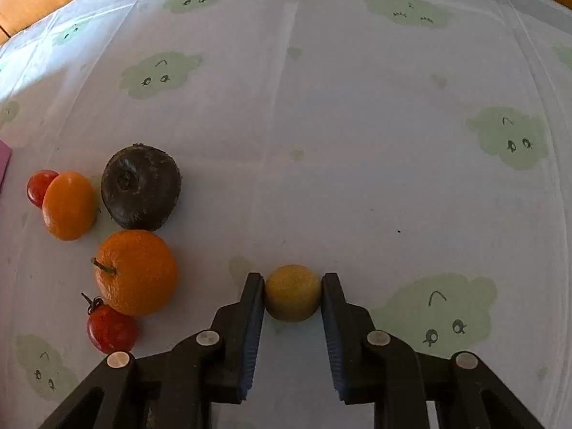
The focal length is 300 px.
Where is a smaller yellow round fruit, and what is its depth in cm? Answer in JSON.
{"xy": [292, 292], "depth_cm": 11.1}
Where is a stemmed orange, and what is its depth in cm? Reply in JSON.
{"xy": [136, 272], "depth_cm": 10.5}
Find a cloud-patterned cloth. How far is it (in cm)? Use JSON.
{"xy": [346, 136], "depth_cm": 14.9}
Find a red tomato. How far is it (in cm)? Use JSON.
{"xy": [111, 328], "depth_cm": 10.9}
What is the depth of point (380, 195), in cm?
13.8
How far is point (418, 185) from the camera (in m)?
0.14
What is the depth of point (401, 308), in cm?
12.0
